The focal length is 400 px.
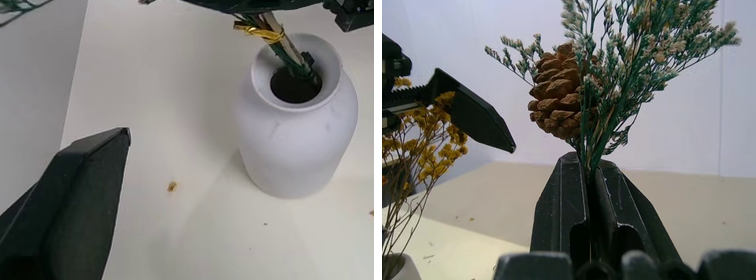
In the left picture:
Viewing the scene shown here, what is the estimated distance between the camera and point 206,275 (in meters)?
0.30

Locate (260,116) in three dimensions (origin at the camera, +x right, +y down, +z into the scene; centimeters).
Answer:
(3.7, -1.1, 19.6)

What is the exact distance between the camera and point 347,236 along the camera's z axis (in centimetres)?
28.4

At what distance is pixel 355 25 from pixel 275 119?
6.2 cm

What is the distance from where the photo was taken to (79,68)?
0.39 metres

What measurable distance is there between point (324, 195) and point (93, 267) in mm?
250

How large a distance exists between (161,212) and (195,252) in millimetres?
42

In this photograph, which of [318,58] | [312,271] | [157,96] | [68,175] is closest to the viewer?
[68,175]

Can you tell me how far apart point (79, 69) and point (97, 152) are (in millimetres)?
328

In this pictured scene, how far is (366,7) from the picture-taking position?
0.13 meters

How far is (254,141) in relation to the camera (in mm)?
210

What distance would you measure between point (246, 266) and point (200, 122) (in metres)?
0.12

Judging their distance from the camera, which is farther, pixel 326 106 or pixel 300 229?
pixel 300 229

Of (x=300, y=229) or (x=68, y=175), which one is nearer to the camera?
(x=68, y=175)

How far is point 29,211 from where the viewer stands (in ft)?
0.22

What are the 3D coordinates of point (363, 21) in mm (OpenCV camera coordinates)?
(66, -44, 141)

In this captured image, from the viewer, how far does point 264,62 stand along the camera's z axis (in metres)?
0.20

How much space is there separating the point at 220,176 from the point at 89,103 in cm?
14.5

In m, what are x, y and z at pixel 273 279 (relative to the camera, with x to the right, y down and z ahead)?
(0.063, 0.102, 0.289)

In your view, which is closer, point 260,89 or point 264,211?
point 260,89

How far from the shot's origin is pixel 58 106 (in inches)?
15.11

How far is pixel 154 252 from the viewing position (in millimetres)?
318

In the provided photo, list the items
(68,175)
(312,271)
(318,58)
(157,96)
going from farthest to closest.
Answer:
1. (157,96)
2. (312,271)
3. (318,58)
4. (68,175)
